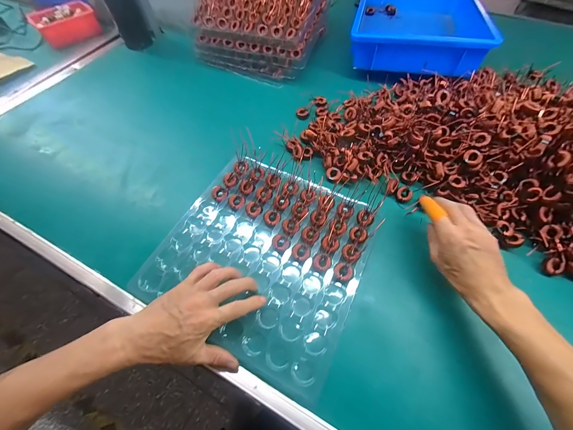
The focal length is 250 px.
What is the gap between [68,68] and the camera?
2.163 feet

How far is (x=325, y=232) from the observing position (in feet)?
1.285

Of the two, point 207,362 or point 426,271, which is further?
point 426,271

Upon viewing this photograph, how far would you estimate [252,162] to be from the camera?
451mm

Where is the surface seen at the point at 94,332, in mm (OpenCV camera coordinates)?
(-210, 129, 273)

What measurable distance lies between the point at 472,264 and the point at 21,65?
106.5cm

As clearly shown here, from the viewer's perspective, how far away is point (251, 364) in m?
0.301

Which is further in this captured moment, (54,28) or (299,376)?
(54,28)

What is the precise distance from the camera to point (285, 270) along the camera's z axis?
377mm

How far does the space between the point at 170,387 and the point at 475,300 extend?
999mm

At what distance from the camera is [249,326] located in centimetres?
32.2

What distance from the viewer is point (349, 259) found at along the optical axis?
36.6 centimetres

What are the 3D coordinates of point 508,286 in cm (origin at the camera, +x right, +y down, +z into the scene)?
(25.8, 8.3, 29.0)

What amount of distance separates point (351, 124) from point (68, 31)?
2.791 ft

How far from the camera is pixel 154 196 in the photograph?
446 mm

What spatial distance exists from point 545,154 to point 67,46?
3.694 ft

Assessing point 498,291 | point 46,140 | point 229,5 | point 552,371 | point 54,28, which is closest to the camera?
point 552,371

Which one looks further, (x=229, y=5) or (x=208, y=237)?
(x=229, y=5)

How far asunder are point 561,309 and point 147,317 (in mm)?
570

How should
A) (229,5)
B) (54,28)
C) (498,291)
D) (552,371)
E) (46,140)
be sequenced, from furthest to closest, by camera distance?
(54,28), (229,5), (46,140), (498,291), (552,371)

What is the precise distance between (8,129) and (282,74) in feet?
2.029

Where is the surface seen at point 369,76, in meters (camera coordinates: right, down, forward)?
(0.199, -0.331, 0.597)

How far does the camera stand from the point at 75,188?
46.3cm
